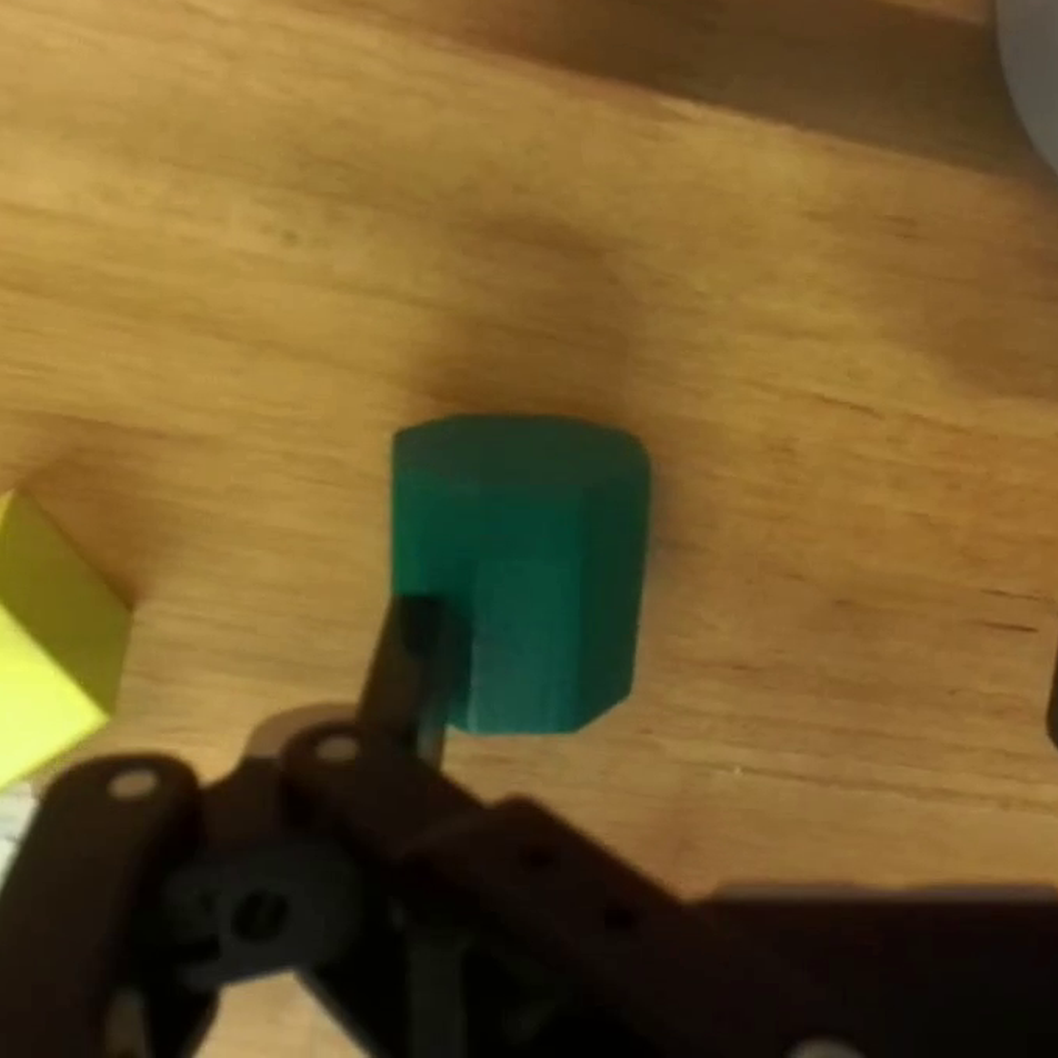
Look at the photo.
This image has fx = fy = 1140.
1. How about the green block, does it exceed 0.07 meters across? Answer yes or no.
No
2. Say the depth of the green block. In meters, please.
Around 0.155 meters
